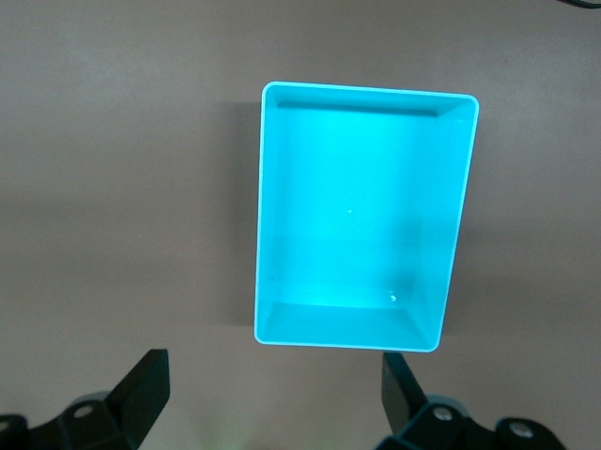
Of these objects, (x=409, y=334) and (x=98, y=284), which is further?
(x=98, y=284)

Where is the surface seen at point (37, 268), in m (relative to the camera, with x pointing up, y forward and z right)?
(-0.063, 0.537, -0.397)

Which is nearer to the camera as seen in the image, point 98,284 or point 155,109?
point 155,109

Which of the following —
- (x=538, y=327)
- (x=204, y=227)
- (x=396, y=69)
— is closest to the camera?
(x=396, y=69)

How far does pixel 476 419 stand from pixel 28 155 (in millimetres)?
792

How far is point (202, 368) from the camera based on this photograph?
1.886ft

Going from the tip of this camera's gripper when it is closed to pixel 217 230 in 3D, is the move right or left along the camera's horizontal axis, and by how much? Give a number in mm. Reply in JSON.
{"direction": "left", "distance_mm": 112}

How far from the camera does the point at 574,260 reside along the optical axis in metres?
0.532

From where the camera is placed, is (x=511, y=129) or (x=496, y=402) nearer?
(x=511, y=129)

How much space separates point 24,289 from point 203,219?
29.9 cm

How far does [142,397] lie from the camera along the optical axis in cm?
12.5

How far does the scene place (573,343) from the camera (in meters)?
0.561

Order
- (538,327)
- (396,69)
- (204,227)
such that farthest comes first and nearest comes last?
(538,327) > (204,227) > (396,69)

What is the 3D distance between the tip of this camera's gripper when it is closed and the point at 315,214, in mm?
365

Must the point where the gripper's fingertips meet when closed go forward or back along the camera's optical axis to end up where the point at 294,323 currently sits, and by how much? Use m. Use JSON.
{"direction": "forward", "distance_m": 0.334}

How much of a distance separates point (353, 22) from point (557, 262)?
448 mm

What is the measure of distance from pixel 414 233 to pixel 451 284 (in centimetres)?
9.8

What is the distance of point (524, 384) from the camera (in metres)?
0.578

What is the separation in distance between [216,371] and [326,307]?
20.6 cm

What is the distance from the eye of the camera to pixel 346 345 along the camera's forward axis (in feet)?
1.491

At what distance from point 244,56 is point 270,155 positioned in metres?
0.140

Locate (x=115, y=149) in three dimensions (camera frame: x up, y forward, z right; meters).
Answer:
(0.106, 0.498, -0.258)

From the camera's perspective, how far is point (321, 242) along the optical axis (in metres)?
0.529

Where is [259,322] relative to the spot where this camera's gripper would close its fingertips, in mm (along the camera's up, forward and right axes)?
(-62, 294, -44)

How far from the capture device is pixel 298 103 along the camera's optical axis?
1.559 ft

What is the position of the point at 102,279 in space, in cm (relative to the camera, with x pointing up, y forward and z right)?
(-8.0, 54.1, -30.0)

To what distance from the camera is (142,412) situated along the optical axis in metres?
0.125
